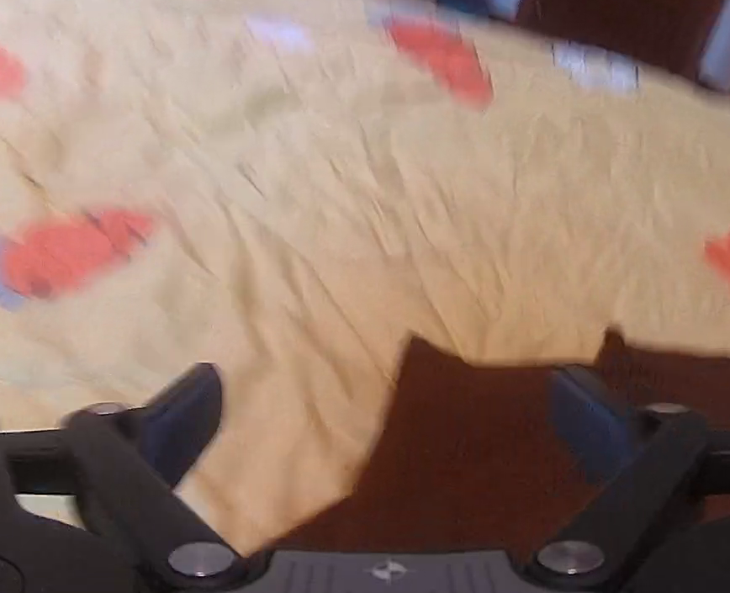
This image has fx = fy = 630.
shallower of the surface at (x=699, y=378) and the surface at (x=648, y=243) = The surface at (x=699, y=378)
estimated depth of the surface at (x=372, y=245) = 13.1 inches
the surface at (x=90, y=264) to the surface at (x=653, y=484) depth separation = 7.9 inches
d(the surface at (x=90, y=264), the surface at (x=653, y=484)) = 10.4 inches
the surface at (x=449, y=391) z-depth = 10.5 inches
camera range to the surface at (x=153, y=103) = 15.1 inches
